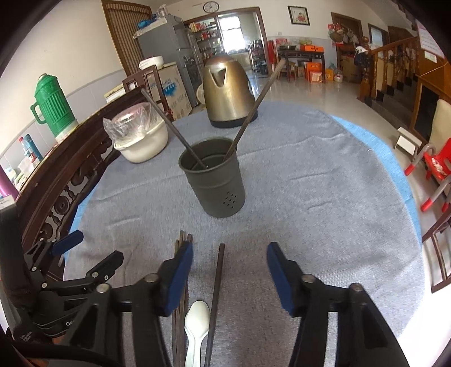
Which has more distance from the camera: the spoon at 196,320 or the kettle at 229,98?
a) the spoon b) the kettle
b
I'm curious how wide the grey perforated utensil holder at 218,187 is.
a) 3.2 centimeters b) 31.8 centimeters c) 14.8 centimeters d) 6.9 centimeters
d
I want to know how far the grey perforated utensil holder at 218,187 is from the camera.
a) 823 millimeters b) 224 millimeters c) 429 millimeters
b
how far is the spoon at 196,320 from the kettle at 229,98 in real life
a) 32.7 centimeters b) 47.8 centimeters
b
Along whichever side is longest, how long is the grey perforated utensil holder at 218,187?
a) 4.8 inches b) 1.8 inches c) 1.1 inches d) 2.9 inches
a
